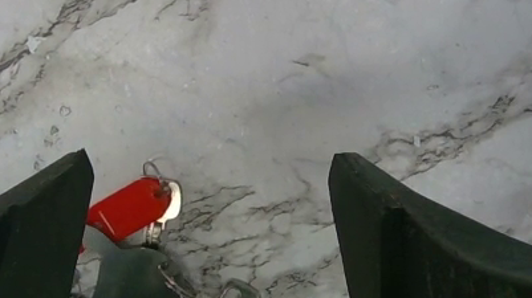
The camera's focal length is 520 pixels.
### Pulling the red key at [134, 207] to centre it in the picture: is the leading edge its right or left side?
right

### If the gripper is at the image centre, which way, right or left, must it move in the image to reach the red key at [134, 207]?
left

